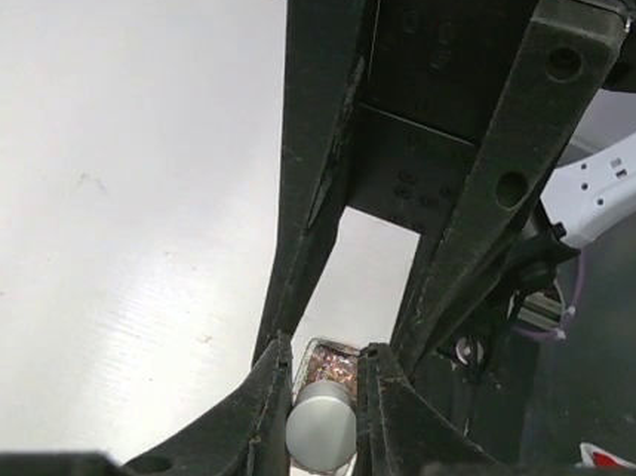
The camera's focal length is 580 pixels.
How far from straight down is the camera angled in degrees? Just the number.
32
